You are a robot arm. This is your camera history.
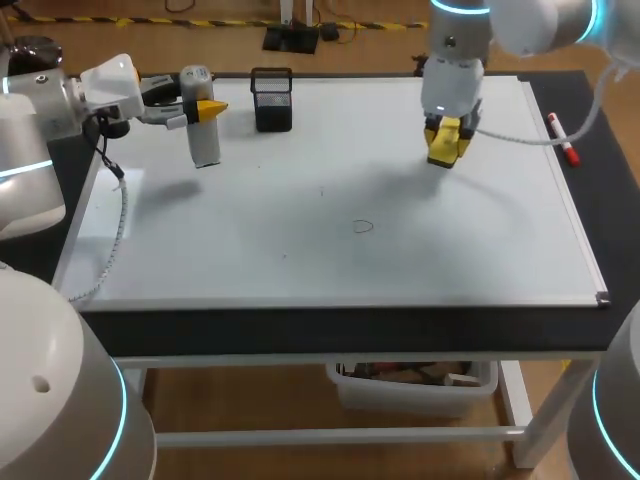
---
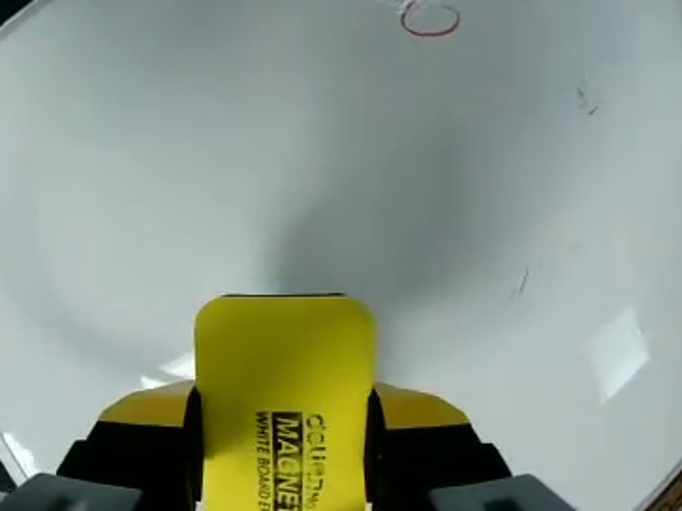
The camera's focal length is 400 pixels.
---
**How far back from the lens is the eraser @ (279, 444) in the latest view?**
9.4 cm.

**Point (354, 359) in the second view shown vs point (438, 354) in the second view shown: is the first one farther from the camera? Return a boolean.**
False

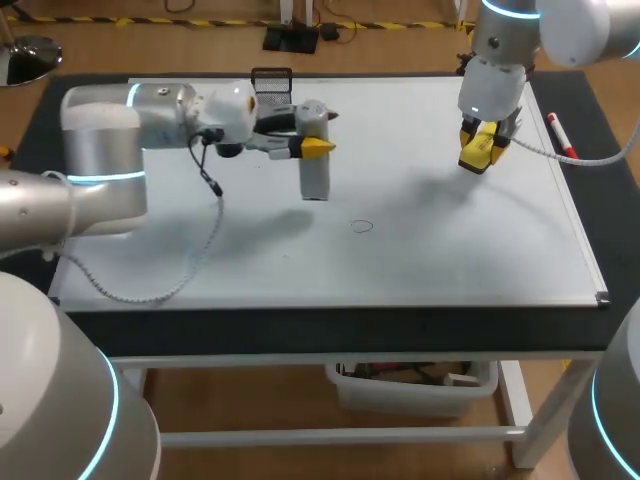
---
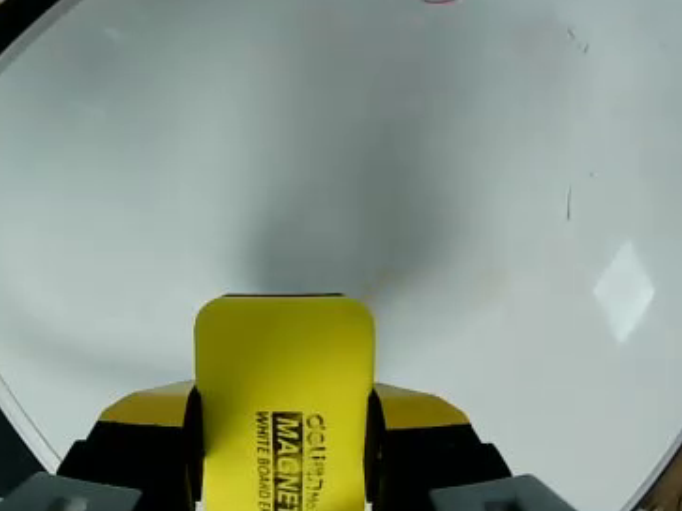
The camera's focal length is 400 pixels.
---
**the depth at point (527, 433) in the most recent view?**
20.5 cm.

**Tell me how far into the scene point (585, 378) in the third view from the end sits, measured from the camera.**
20.4 cm.

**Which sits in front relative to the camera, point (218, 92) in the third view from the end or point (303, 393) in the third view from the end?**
Point (303, 393) in the third view from the end.

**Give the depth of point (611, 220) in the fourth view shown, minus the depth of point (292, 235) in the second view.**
2.8 cm.

